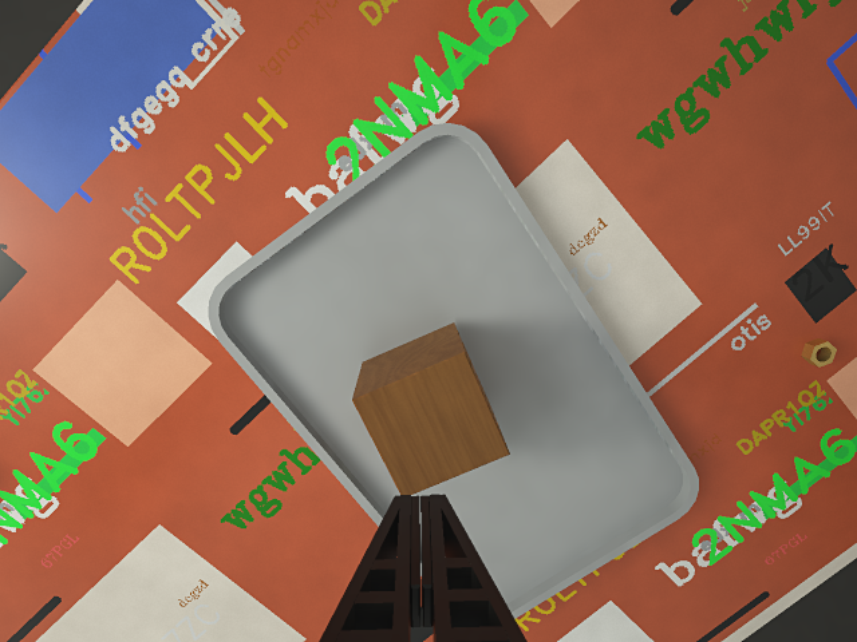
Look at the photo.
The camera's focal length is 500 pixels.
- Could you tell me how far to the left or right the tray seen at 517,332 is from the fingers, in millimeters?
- Maybe 52 millimeters to the right.
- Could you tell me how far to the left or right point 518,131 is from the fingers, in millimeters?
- Maybe 49 millimeters to the right.
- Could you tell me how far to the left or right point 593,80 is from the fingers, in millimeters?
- Maybe 84 millimeters to the right.
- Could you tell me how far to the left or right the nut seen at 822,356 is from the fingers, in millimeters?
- Maybe 221 millimeters to the right.
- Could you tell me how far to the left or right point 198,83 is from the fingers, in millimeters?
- Maybe 101 millimeters to the left.
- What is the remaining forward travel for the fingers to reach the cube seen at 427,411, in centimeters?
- The cube seen at 427,411: 8.2 centimeters.
